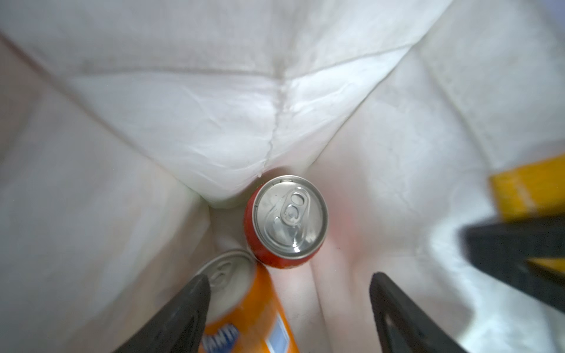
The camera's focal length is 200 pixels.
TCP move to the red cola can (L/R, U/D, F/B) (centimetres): 0.2 right, 0.1 up, 4.7 forward
